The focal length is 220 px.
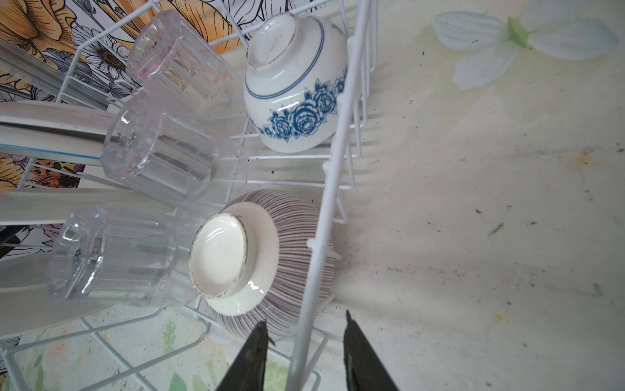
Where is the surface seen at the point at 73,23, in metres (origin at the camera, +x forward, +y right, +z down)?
(0.382, -0.411, -0.277)

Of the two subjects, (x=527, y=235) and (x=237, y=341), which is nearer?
(x=527, y=235)

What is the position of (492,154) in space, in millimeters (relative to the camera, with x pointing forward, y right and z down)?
(161, 126, -26)

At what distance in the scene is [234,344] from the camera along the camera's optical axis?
20.1 cm

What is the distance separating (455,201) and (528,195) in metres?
0.04

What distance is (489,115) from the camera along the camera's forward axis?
170mm

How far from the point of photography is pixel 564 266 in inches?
5.04

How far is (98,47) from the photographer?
42.2 centimetres

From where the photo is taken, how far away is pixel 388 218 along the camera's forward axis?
0.18 m

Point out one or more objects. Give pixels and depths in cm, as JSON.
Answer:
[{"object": "blue floral bowl", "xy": [296, 97], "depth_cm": 16.7}, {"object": "ribbed bowl", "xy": [269, 254], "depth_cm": 12.8}]

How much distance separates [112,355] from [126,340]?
0.03 metres

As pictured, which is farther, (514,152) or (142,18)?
(142,18)

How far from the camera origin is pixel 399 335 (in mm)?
150

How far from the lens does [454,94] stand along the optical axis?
185 millimetres

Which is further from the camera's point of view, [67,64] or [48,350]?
[67,64]

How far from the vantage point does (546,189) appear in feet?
0.47

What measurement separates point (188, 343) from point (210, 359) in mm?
36

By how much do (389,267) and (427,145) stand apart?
96mm
